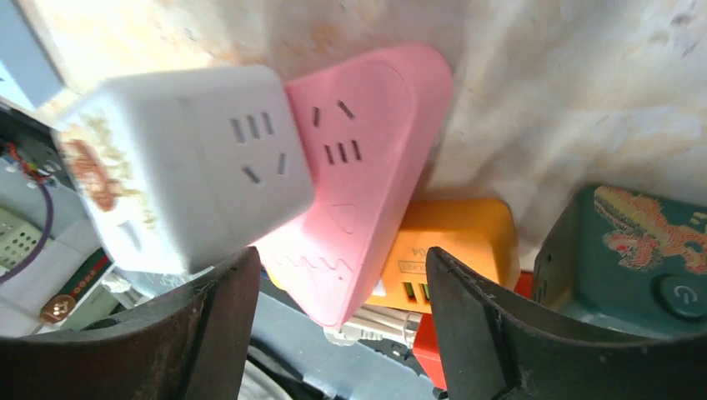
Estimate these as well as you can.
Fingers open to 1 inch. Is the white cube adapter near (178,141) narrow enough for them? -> no
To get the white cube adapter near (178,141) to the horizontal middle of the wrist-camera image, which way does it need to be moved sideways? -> right
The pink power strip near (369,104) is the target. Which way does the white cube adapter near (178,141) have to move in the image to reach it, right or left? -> right
